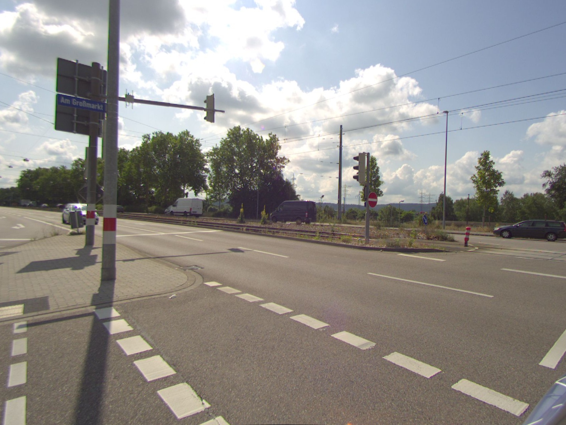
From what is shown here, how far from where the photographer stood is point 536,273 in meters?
7.62

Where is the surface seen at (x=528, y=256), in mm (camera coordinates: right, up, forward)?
(8058, -1322, 10482)

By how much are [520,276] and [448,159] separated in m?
32.8

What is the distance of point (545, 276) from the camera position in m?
7.35

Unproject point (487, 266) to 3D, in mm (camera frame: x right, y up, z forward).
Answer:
(5595, -1312, 8696)

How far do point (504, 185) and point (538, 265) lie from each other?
29.4 metres

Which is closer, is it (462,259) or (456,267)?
(456,267)

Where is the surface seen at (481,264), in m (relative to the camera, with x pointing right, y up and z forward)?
(5.55, -1.30, 8.85)

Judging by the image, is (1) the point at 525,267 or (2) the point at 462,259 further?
(2) the point at 462,259

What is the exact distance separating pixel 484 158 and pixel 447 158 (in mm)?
3426

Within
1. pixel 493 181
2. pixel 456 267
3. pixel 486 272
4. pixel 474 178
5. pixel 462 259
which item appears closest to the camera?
pixel 486 272

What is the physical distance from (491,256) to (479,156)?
96.6ft

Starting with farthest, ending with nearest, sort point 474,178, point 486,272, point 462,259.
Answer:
point 474,178, point 462,259, point 486,272

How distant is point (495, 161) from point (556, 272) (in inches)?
1253

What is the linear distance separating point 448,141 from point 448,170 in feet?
9.65

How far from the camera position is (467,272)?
783 centimetres

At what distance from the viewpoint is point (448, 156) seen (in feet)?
119

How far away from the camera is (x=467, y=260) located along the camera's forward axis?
9481 millimetres

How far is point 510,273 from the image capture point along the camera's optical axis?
7702mm

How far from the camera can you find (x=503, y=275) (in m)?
7.46

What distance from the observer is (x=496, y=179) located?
3359cm

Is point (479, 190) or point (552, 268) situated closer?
point (552, 268)

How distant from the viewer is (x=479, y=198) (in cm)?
3547
